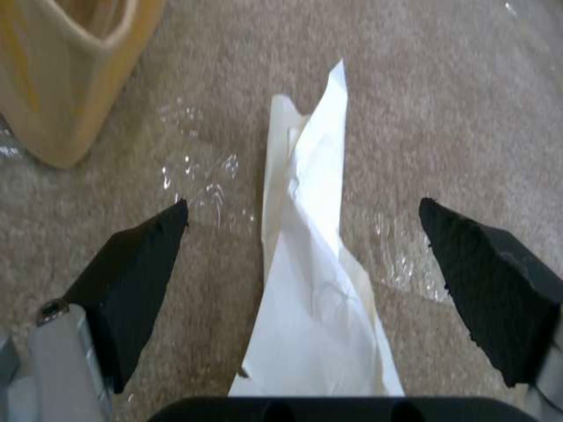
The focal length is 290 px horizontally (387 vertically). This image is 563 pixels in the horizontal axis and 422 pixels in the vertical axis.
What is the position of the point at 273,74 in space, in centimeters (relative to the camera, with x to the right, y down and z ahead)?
(-0.7, -7.6, 21.1)

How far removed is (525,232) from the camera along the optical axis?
27.6cm

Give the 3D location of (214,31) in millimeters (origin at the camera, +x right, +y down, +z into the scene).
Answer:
(-49, -97, 205)

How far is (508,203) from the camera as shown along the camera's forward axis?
0.283 metres

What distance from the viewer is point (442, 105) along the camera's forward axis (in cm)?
30.3

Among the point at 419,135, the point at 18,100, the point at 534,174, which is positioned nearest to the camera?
the point at 18,100

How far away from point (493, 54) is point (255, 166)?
450 millimetres

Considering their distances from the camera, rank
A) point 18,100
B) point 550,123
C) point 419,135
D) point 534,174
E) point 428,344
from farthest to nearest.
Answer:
1. point 550,123
2. point 534,174
3. point 419,135
4. point 428,344
5. point 18,100

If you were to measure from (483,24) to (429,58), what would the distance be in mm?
236

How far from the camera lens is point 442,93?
12.34 inches

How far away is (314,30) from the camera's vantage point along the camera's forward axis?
0.830 feet

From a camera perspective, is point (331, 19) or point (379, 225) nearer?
point (379, 225)

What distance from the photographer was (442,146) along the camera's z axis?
0.889 feet

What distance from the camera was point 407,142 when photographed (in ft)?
0.817

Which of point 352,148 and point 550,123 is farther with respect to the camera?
point 550,123

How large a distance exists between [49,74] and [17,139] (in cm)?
4.6

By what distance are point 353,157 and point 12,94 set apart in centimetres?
19.1

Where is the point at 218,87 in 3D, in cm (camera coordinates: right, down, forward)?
(-4.4, -6.4, 19.6)

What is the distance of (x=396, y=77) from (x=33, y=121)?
282 mm

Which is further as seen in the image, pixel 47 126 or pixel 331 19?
pixel 331 19

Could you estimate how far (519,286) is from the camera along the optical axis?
77 mm

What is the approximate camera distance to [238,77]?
200 millimetres

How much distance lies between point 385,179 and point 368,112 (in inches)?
1.96
